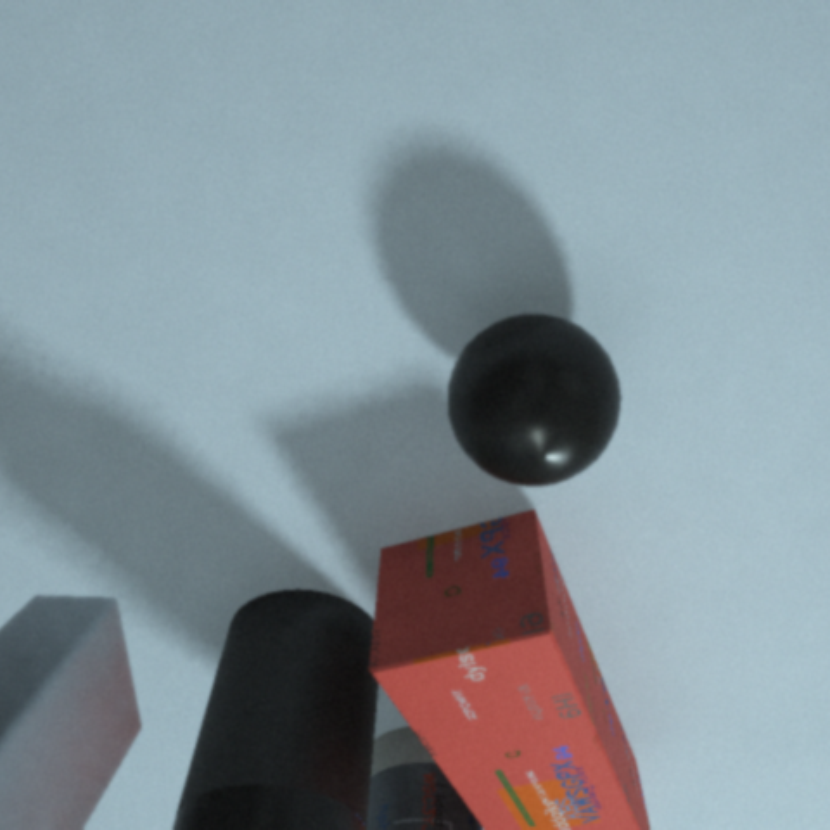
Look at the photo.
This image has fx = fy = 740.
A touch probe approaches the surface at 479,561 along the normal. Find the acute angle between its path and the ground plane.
0 degrees
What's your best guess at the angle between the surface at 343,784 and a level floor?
90 degrees
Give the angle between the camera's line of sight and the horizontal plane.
53 degrees
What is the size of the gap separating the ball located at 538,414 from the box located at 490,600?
3.4cm
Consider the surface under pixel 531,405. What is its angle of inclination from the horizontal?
35 degrees
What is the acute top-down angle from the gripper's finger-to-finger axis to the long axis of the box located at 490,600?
71 degrees
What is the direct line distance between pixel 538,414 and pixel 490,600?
6.9cm
